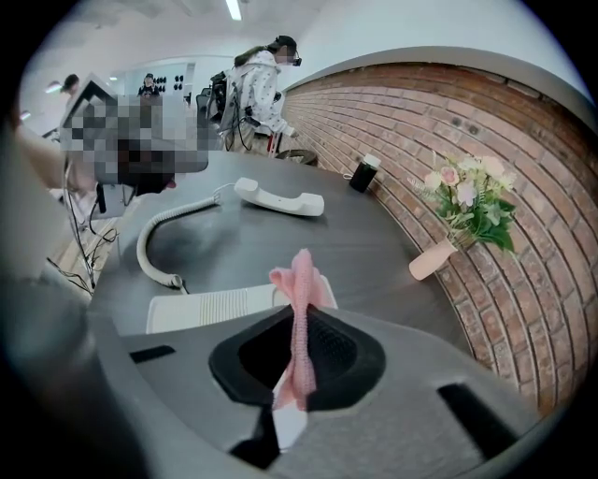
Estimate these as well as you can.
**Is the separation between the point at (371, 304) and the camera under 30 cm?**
yes

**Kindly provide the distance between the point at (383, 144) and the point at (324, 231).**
approx. 59.4 cm

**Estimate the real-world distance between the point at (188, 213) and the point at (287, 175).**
approx. 33.9 cm

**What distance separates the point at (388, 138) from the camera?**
approx. 52.2 cm

